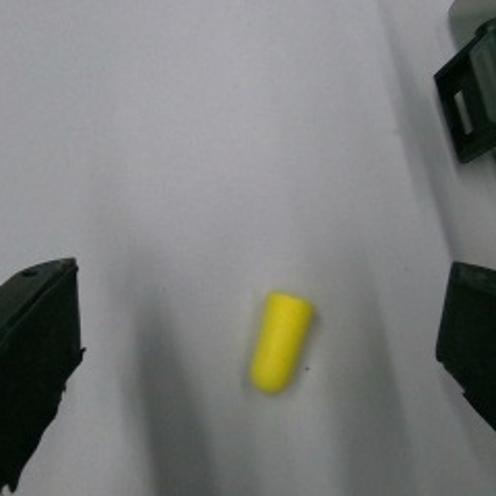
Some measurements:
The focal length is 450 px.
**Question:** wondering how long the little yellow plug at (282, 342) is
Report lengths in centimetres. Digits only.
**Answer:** 2.4

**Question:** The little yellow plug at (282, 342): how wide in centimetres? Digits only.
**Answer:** 1.1

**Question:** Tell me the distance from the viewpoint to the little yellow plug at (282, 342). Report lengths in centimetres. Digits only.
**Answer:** 10.9

